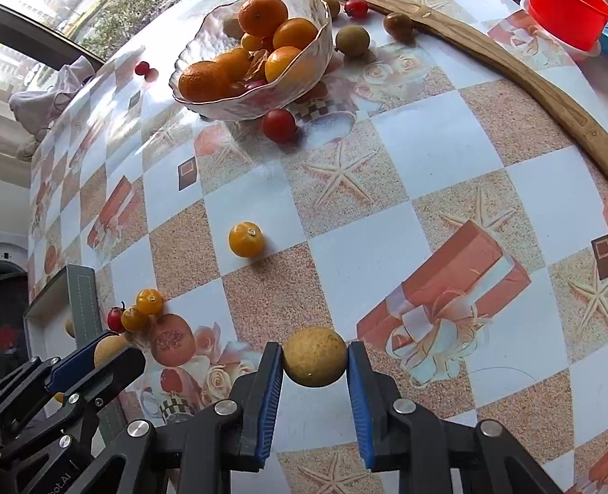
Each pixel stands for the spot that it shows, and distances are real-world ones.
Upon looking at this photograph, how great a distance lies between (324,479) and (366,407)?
4.97 inches

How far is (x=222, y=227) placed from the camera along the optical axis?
0.665ft

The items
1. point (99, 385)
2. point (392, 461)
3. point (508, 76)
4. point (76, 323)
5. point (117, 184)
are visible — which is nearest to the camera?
point (392, 461)

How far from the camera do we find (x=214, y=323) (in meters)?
0.193

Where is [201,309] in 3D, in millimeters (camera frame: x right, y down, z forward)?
(-74, 44, 199)

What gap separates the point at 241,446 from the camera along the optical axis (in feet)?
0.205

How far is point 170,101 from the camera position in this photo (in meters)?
0.255

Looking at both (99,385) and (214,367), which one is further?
(214,367)

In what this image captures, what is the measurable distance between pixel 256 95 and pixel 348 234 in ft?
0.333

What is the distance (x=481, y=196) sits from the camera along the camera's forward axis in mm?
147

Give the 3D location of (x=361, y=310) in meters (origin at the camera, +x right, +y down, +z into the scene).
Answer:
(0.032, 0.036, 0.161)

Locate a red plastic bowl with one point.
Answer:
(564, 4)

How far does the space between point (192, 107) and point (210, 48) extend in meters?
0.088

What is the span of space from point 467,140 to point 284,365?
0.165m

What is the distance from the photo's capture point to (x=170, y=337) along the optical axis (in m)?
0.206

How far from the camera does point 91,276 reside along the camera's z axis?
253 millimetres

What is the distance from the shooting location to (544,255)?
128 millimetres

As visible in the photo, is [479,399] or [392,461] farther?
[479,399]
